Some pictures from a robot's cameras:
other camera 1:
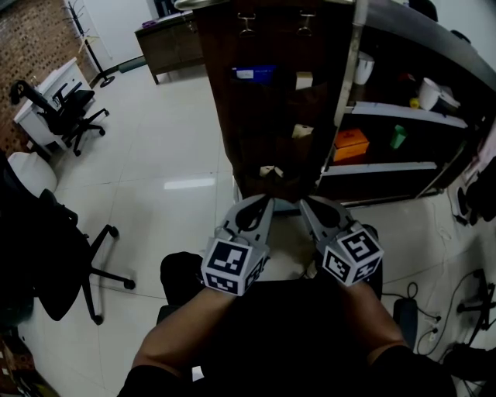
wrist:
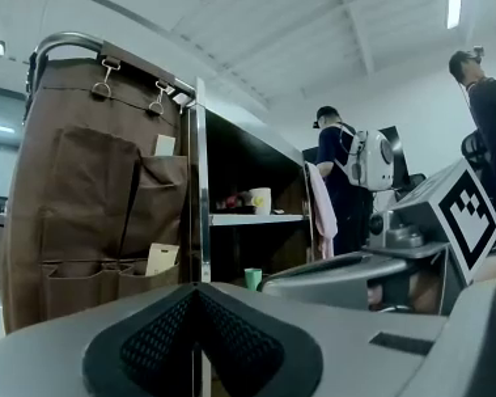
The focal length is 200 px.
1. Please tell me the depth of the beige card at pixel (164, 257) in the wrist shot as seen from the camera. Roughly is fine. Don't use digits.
Thirty centimetres
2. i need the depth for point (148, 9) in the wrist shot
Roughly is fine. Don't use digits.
One hundred thirty-two centimetres
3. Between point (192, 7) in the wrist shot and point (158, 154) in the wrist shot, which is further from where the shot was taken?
Point (192, 7) in the wrist shot
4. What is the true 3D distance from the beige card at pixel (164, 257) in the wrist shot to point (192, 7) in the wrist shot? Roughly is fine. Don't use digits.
Two hundred forty-one centimetres
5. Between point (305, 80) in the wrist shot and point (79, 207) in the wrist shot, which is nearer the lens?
Point (79, 207) in the wrist shot
